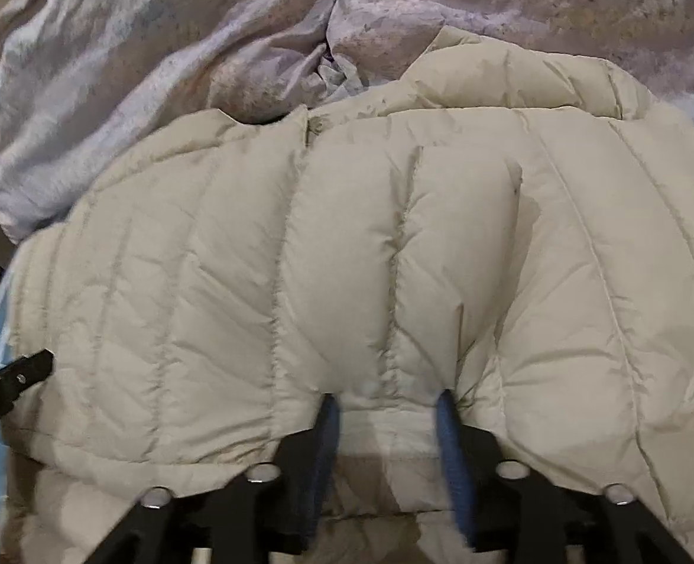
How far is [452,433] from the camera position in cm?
8.6

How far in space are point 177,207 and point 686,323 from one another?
24.1 centimetres

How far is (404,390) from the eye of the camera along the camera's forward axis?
0.106 m

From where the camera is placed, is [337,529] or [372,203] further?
[372,203]

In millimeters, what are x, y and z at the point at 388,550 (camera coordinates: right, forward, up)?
(10, 86, -79)

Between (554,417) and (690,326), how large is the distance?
0.201ft

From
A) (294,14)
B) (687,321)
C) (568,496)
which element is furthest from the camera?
(294,14)

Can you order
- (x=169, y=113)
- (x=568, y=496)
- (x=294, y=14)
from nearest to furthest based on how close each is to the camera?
(x=568, y=496)
(x=294, y=14)
(x=169, y=113)

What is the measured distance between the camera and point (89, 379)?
0.483 ft

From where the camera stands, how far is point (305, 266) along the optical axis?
13.1 cm

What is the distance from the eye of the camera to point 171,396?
12.8 cm

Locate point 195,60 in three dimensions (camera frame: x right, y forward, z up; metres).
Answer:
(-0.126, 0.237, 0.180)

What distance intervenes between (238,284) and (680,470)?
173 millimetres

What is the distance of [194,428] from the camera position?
119 millimetres

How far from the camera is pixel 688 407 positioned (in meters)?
0.072

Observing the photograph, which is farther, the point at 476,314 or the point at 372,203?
the point at 372,203

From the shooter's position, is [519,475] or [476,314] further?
[476,314]

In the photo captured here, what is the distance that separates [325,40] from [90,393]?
29.4cm

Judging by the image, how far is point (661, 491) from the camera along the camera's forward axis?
2.51 inches

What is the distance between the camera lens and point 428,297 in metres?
0.107

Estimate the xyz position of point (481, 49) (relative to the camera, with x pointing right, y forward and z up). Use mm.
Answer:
(74, 174, 140)

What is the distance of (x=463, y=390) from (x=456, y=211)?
2.27 inches

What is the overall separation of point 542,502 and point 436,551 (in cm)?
4.5
